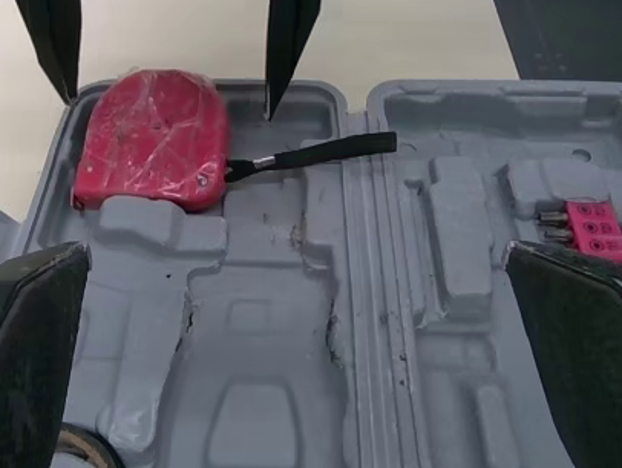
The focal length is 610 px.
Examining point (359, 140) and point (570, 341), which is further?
point (359, 140)

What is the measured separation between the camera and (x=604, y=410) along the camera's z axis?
0.080 meters

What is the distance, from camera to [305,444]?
18.6 cm

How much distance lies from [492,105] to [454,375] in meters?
0.120

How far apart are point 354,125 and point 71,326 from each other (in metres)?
0.179

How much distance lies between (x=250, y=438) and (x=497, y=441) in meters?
0.071

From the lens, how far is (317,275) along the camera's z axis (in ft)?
0.724

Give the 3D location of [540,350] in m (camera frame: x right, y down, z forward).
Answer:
(0.034, 0.017, 0.097)

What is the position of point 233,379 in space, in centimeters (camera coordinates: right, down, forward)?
(-2.5, 4.7, 19.7)

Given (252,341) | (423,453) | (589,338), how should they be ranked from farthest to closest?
(252,341), (423,453), (589,338)

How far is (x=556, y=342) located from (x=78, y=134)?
21.5cm

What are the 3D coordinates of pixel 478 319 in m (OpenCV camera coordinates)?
(0.054, 0.028, 0.207)

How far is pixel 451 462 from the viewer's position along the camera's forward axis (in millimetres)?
181

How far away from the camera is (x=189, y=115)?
0.776ft

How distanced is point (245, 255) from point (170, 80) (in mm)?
79

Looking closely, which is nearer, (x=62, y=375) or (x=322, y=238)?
(x=62, y=375)

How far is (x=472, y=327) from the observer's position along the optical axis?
20.6 cm

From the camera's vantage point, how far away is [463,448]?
0.603 feet

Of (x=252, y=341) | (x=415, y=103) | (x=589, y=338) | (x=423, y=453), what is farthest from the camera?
(x=415, y=103)

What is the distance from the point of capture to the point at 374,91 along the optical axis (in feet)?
0.855

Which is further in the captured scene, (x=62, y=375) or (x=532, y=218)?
(x=532, y=218)

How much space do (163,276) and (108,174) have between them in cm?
4.7

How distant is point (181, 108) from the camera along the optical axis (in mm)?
238
